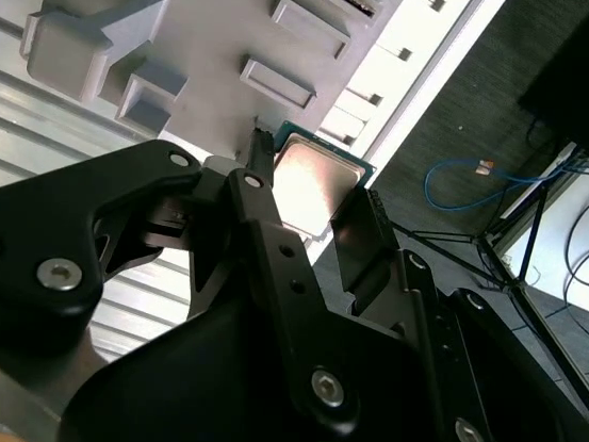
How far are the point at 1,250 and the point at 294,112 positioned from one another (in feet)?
0.952

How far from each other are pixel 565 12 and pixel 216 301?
1.336m

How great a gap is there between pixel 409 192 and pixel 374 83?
1101 millimetres

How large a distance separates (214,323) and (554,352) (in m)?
1.171

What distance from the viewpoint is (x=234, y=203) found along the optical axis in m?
0.100

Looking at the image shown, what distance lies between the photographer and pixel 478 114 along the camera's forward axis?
4.064ft

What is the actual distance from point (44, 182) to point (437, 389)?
3.21 inches

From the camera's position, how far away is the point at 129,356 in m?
0.063

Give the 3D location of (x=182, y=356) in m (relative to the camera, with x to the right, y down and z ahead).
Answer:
(-0.017, 0.021, 0.065)

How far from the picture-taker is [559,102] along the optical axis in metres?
1.085

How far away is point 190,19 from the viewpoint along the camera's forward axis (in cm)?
29.3

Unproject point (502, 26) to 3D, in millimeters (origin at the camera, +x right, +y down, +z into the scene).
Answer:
(544, -512, 1097)

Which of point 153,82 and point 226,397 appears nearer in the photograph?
point 226,397

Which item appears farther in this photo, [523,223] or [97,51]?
[523,223]

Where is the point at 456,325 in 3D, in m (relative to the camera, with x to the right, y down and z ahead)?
(0.036, 0.023, 0.096)

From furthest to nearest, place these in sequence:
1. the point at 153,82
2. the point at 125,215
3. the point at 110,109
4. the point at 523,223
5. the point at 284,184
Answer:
the point at 523,223, the point at 110,109, the point at 153,82, the point at 284,184, the point at 125,215

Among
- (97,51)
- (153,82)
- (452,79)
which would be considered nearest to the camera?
(97,51)

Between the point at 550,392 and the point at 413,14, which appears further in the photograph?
the point at 413,14

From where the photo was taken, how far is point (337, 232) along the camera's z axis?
6.15 inches

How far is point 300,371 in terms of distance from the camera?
0.064 metres

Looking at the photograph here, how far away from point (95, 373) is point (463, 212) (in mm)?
1500

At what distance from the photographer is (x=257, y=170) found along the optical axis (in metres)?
0.121

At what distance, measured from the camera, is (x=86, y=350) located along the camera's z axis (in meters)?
0.067
